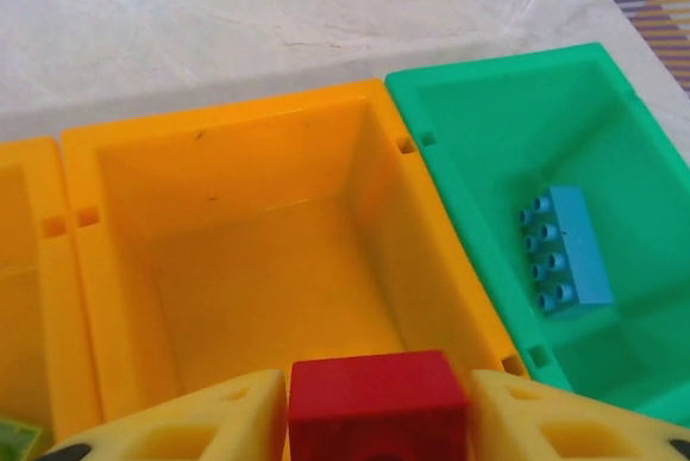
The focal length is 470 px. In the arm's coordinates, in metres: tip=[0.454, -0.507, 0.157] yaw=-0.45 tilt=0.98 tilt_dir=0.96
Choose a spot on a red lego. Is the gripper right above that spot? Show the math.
Red lego: at (376, 422)
Going straight down, the gripper lands at: (378, 395)
Offset right in the image ≈ -0.003 m
Offset up in the image ≈ -0.006 m
Image right, in the arm's axes = (cos(yaw), sin(yaw)) = (cos(-0.45), sin(-0.45)) = (0.900, -0.435)
Image up, in the arm's axes = (-sin(yaw), cos(yaw)) = (0.435, 0.900)
Move = offset right × image right + offset up × image up = -0.003 × (0.900, -0.435) + (-0.006) × (0.435, 0.900) = (-0.005, -0.004) m
New position = tip + move = (0.454, -0.507) + (-0.005, -0.004) = (0.449, -0.511) m
Distance to move = √((-0.005)² + (-0.004)²) = 0.006 m
Lined up (within 0.02 m)? 0.006 < 0.02, so yes
